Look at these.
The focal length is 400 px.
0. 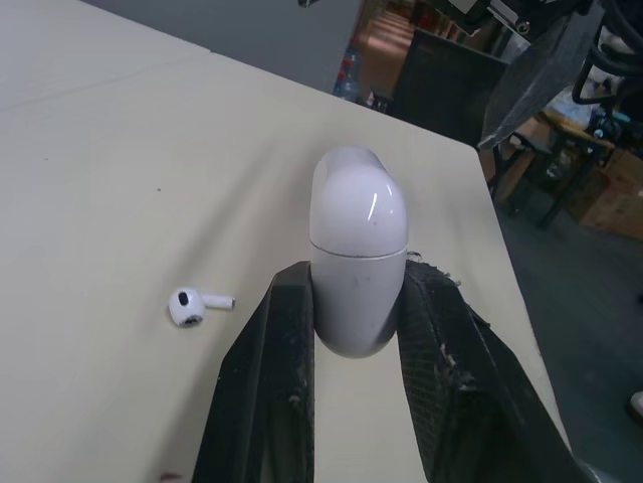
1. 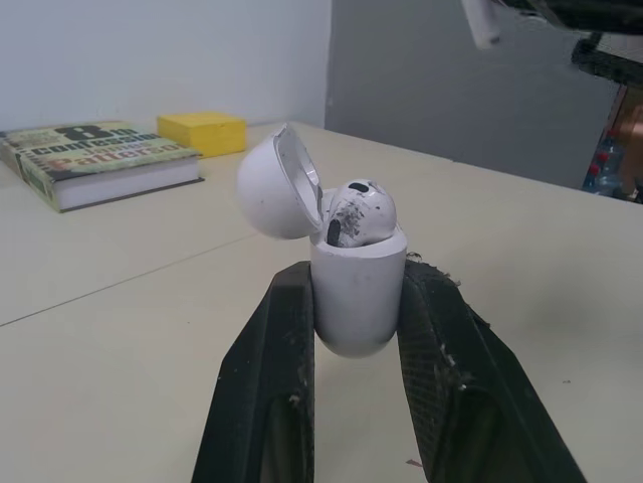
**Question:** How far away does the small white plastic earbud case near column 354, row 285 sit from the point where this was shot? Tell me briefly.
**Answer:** Its depth is about 7.7 centimetres.

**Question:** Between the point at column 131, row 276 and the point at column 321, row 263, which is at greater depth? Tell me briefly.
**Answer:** The point at column 131, row 276 is the farther one.

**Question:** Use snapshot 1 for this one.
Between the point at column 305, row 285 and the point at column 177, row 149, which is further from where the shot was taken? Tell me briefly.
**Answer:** The farther one is the point at column 177, row 149.

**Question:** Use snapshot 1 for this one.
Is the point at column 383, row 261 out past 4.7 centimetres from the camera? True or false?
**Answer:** true

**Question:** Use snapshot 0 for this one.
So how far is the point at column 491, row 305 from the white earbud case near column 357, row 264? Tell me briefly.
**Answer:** They're about 23.4 centimetres apart.

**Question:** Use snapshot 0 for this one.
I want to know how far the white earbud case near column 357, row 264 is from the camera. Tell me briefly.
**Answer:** Depth: 7.6 centimetres.

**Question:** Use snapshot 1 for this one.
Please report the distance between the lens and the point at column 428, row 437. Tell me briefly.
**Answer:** Maybe 6.8 centimetres.

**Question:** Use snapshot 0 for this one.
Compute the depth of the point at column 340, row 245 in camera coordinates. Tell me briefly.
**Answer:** About 7.6 centimetres.

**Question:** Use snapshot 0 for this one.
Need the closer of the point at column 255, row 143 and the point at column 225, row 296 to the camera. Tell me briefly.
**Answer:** I'd say the point at column 225, row 296.

